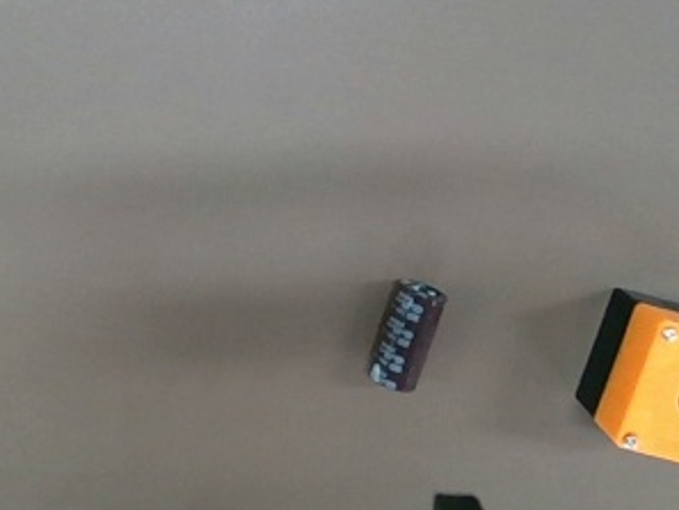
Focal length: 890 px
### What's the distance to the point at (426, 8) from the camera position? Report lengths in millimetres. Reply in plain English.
507 millimeters.

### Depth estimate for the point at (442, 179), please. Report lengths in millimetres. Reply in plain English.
I'd say 535 millimeters.

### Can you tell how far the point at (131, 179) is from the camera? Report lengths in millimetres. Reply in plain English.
The point at (131, 179) sits about 514 millimeters away.

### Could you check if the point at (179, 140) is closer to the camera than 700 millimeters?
yes

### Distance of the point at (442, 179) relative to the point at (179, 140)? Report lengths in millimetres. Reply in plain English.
Somewhere around 158 millimeters.

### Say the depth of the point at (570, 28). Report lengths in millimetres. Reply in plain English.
Depth: 519 millimeters.

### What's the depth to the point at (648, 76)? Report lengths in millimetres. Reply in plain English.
Estimated at 532 millimeters.

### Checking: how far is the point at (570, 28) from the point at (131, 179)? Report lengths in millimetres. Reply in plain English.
Around 270 millimeters, point to point.

